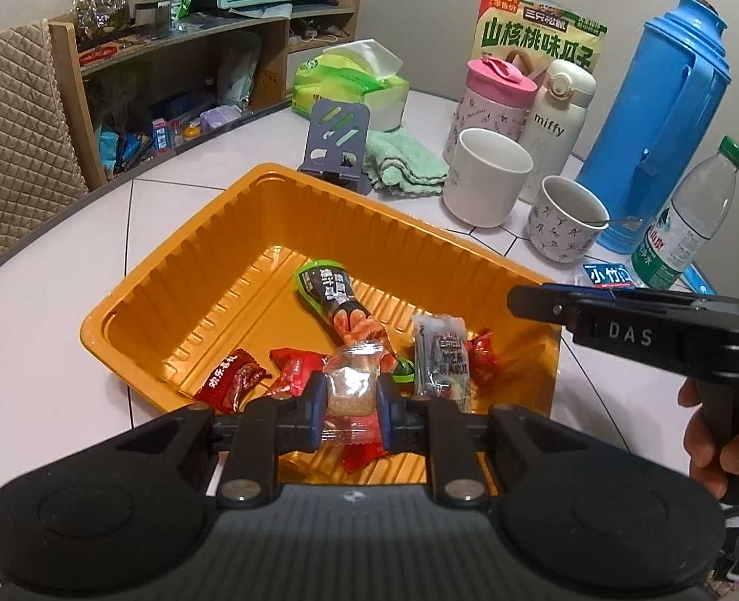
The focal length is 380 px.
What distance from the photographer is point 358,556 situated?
47mm

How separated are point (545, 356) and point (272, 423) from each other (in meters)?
0.198

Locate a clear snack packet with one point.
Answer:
[353,388]

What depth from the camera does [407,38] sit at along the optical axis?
3.228 feet

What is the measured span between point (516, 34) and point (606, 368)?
443 millimetres

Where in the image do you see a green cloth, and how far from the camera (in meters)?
(404, 168), 0.395 meters

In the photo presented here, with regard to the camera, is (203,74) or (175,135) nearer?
(175,135)

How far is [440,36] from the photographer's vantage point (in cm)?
93.0

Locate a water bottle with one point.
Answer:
[691,219]

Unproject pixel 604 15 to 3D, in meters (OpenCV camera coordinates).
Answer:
(0.604, -0.702, 0.617)

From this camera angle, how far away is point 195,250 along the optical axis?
0.254 metres

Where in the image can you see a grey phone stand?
(335, 142)

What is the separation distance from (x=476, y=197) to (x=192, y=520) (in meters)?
0.373

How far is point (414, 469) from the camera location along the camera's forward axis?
9.27 inches

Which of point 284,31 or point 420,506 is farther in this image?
point 284,31

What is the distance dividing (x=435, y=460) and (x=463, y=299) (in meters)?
0.239

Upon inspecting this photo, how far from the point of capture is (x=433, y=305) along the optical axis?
315 millimetres

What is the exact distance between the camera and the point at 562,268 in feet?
1.274

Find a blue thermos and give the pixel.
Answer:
(666, 122)

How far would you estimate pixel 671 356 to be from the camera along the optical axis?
10.5cm

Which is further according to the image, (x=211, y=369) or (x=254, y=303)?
(x=254, y=303)

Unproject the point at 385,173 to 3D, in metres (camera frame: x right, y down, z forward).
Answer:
(0.018, -0.132, 0.385)

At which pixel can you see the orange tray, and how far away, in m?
(169, 291), 0.238 m
